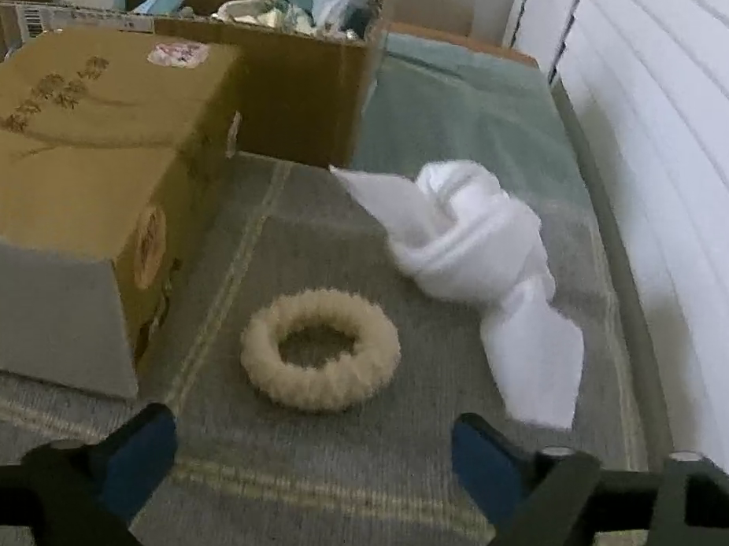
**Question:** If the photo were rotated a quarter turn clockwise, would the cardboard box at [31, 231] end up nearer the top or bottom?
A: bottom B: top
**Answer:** B

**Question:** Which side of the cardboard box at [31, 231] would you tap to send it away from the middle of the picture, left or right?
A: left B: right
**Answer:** B

